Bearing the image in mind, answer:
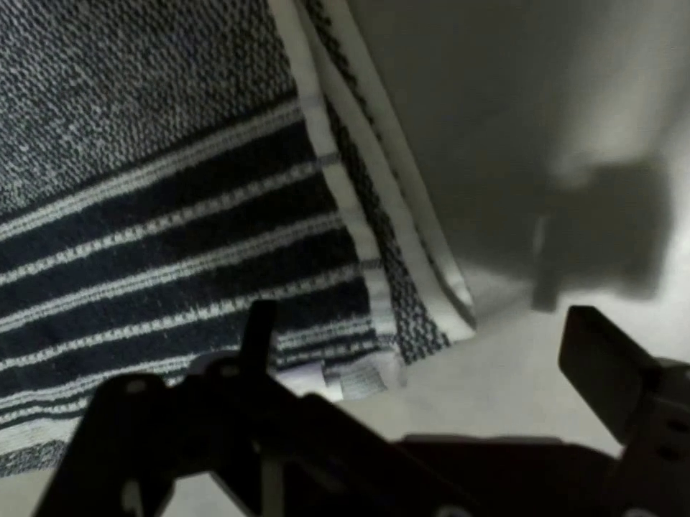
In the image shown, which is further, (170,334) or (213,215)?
(170,334)

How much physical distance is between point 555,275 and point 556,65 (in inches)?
2.70

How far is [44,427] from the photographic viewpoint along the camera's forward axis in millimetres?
262

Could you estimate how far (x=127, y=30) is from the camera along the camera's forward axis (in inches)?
7.11

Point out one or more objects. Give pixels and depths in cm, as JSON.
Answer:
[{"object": "small white tag", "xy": [309, 378], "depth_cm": 19.4}]

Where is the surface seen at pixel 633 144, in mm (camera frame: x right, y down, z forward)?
(88, -35, 165)

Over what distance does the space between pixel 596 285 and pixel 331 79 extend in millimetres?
113

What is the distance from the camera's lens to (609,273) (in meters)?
0.18

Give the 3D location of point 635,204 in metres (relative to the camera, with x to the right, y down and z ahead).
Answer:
(0.092, -0.017, 0.170)

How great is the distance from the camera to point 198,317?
0.21 m

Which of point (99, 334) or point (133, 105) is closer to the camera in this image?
point (133, 105)

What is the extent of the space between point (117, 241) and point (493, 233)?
5.76 inches

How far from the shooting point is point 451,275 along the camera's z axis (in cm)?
19.6

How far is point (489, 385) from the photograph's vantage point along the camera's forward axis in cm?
20.7

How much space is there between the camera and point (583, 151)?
16.9 centimetres

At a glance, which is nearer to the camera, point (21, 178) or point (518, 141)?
point (518, 141)

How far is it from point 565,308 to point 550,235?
0.03 metres

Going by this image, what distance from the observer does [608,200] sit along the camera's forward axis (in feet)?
0.56
